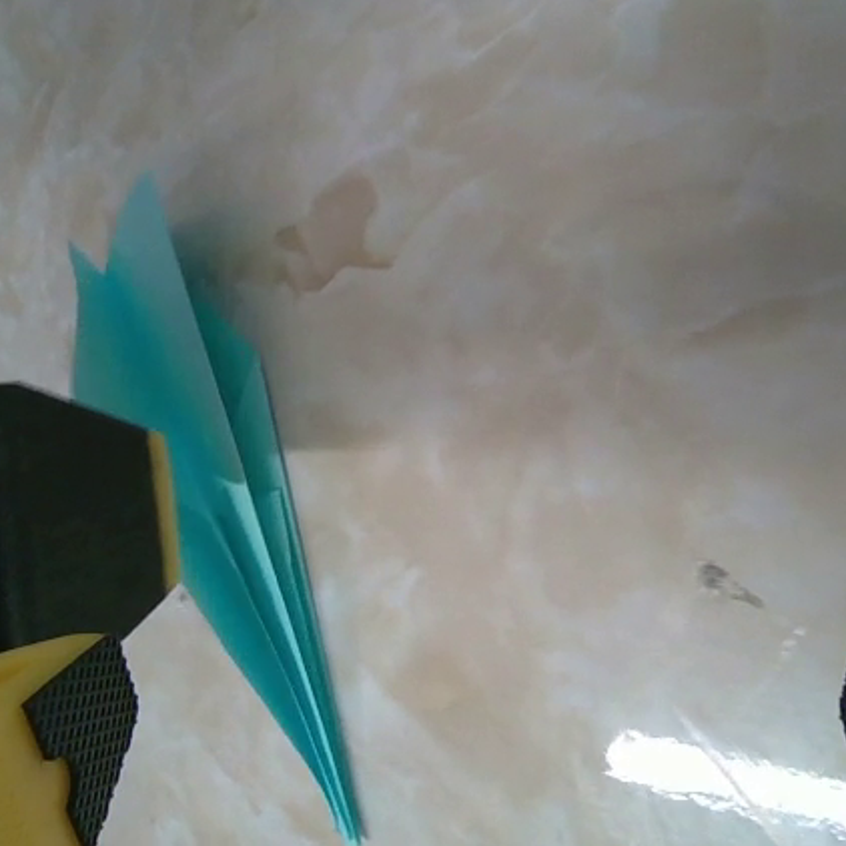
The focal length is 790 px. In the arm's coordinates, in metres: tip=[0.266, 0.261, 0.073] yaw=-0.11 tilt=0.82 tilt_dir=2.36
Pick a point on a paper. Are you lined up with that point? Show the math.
Paper: pixel (161, 365)
Going straight down, the gripper lands at: (715, 574)
Offset right in the image ≈ -0.164 m
Offset up in the image ≈ 0.041 m
Image right, in the arm's axes = (cos(yaw), sin(yaw)) = (cos(-0.11), sin(-0.11)) = (0.994, -0.110)
Image up, in the arm's axes = (-sin(yaw), cos(yaw)) = (0.110, 0.994)
Move = offset right × image right + offset up × image up = -0.164 × (0.994, -0.110) + 0.041 × (0.110, 0.994) = (-0.159, 0.059) m
New position = tip + move = (0.266, 0.261) + (-0.159, 0.059) = (0.107, 0.320) m
Distance to move = √((-0.159)² + 0.059²) = 0.170 m
Lined up (within 0.02 m)? 0.170 ≥ 0.02, so no
